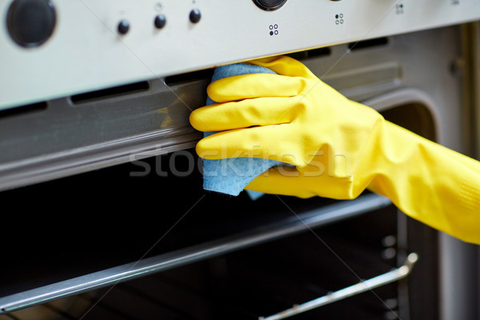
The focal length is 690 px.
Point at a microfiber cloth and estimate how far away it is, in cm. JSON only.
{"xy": [234, 167], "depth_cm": 55.3}
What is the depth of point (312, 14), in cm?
55.7
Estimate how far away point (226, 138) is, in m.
0.537
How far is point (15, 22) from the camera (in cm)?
46.0
